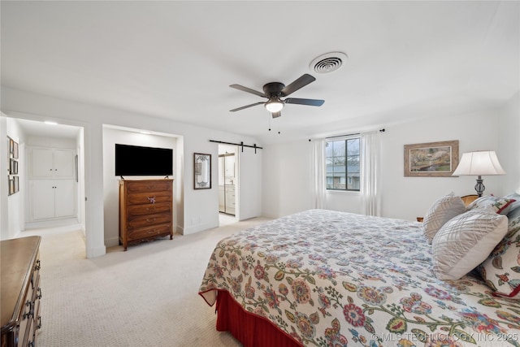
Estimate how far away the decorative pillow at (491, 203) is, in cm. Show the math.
Endpoints: (470, 202), (513, 208)
True size ≈ 28.7 cm
Apparent size = sqrt((513 - 470)^2 + (208 - 202)^2) = 43 px
Focal length ≈ 200 px
Depth = focal length * true size / apparent size = 200 * 28.7 / 43 = 133.5 cm
